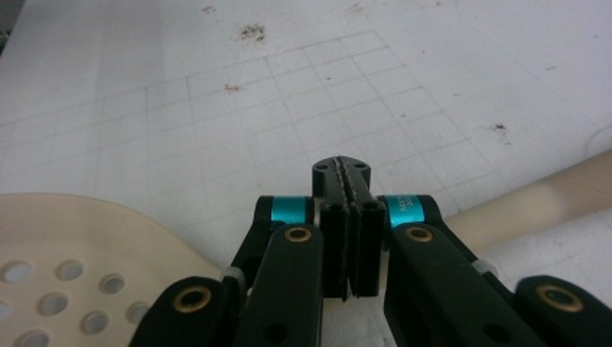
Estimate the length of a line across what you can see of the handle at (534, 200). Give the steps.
True span ≈ 1.6 cm
Edges: (528, 185), (546, 228)
Span in the image = √((546 - 528)² + (228 - 185)²) = 47 px
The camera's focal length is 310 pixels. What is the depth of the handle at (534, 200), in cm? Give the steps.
Distance = focal length × true span / span in the image = 310 × 1.6 / 47 = 10.6 cm
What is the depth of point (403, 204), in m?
0.075
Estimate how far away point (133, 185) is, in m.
0.139
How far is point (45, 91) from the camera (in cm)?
18.5
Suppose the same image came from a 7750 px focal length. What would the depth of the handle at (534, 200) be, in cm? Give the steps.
Distance = focal length × true span / span in the image = 7750 × 1.6 / 47 = 263.8 cm
